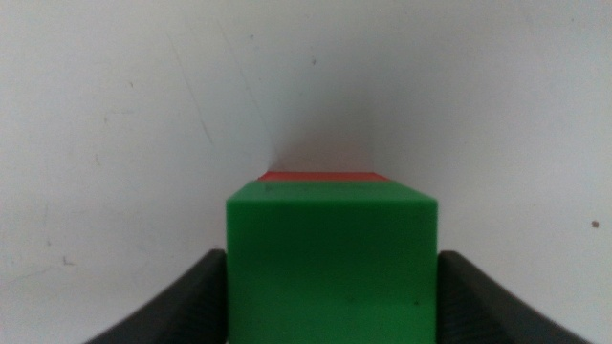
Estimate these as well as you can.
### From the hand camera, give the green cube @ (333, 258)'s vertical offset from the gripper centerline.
up by 0.6in

